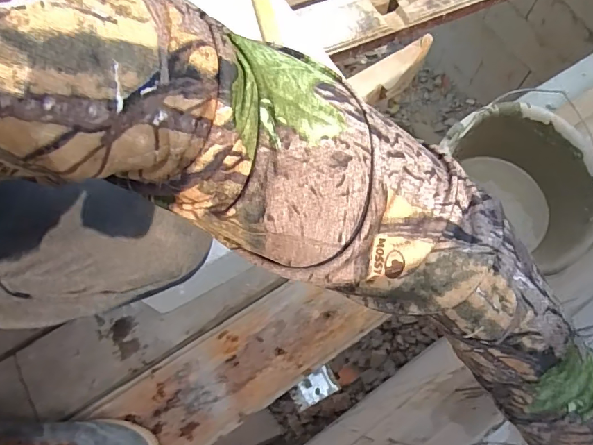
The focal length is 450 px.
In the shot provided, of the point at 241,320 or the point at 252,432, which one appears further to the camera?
the point at 252,432

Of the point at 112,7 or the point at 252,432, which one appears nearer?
the point at 112,7

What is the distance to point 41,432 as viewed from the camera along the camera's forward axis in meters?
0.55

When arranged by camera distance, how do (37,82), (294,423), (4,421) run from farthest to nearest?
(294,423) → (4,421) → (37,82)

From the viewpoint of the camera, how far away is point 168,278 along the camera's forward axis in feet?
1.29

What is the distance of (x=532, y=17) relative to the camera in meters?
2.35

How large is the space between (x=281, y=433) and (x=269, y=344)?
7.518ft

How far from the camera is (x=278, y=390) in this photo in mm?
646

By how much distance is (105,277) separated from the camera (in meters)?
0.39

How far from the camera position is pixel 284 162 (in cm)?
18.2

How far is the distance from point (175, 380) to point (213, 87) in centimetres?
57.0

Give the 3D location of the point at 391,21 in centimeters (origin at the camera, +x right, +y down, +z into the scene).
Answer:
(19.8, -41.8, 91.1)

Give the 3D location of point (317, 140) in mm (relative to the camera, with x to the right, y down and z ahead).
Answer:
(9, -34, 184)

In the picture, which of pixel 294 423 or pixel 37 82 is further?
pixel 294 423

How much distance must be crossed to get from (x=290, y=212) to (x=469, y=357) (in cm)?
14.7

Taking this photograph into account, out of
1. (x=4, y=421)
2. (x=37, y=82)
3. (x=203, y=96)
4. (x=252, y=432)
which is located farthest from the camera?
(x=252, y=432)

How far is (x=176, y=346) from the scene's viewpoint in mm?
643

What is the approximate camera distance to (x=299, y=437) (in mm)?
2681

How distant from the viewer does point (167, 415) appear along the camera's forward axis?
0.63 meters

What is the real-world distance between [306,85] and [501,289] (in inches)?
5.61

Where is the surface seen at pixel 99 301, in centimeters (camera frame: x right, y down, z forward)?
(-18.4, 7.4, 43.2)

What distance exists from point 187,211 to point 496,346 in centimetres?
17.7

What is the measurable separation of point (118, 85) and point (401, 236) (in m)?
0.13
